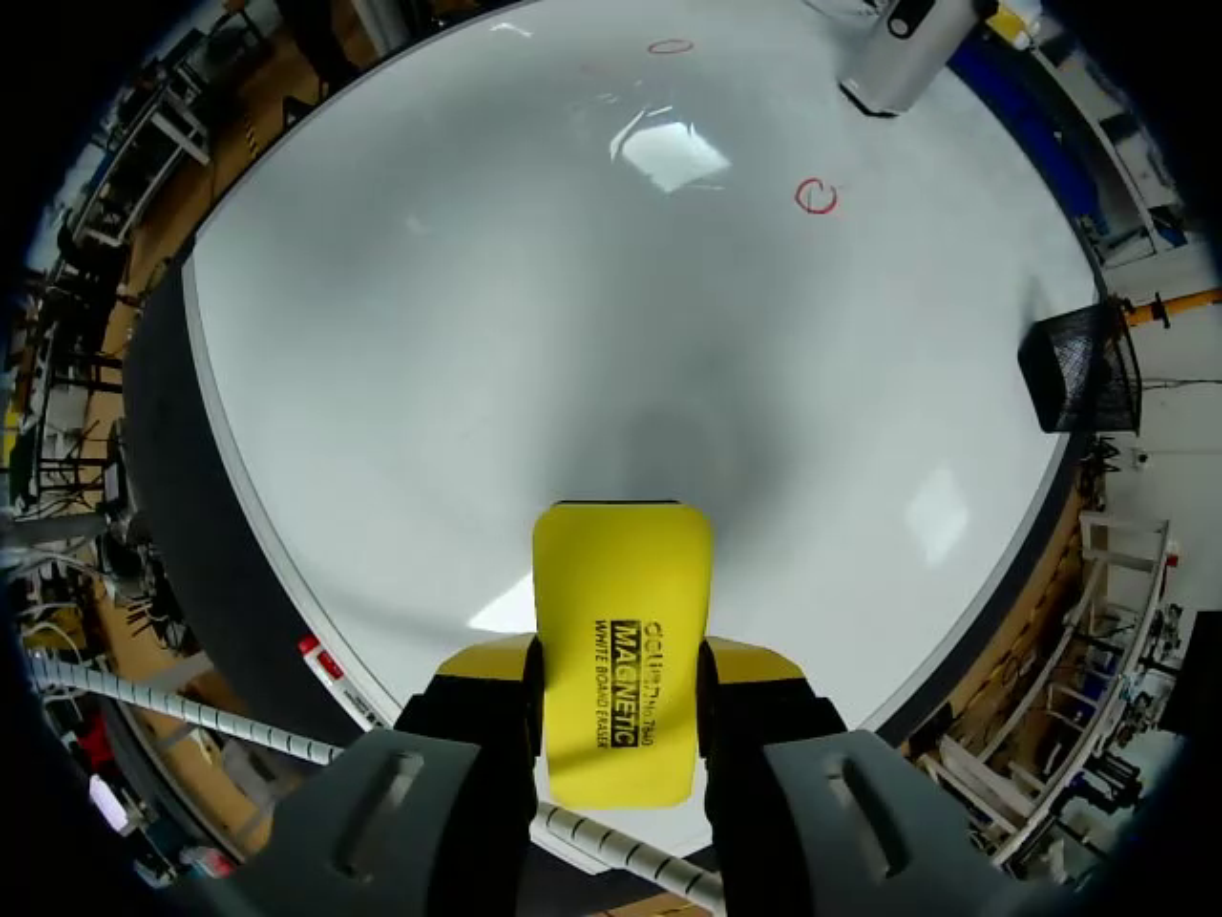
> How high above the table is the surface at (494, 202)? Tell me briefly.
Its height is 0.0 centimetres.
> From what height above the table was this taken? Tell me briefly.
It's 16.2 centimetres up.
